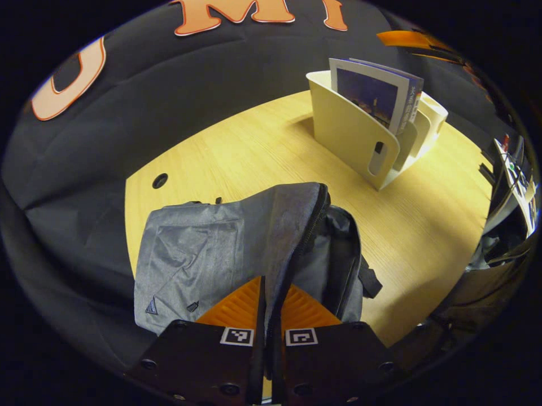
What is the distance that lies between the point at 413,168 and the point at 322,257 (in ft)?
1.12

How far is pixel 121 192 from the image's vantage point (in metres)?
0.52

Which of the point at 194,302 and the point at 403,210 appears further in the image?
the point at 403,210

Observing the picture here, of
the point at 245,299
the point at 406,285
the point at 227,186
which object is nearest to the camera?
the point at 245,299

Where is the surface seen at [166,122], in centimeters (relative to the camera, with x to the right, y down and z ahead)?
(-31.4, -28.0, 43.2)

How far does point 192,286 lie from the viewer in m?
0.24

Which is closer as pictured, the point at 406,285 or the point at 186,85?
the point at 406,285

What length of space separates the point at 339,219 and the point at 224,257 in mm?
180

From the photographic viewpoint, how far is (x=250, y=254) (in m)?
0.25

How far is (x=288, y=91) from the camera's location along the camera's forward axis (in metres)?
0.57

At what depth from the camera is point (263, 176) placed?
0.38 m

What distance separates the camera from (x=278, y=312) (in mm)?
87

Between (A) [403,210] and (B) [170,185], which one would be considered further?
(B) [170,185]

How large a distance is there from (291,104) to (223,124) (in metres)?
0.25

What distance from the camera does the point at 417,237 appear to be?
24.9 cm

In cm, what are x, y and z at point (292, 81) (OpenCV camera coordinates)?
(8.5, -51.8, 52.9)

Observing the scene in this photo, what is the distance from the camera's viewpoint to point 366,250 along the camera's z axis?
259 mm

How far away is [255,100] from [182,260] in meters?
0.60

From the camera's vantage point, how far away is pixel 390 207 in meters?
0.29

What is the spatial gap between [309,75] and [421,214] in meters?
0.39

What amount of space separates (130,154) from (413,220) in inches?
30.75

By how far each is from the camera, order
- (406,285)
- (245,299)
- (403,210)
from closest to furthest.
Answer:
1. (245,299)
2. (406,285)
3. (403,210)

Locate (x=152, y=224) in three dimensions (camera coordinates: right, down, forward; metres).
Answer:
(-0.251, 0.050, 0.320)
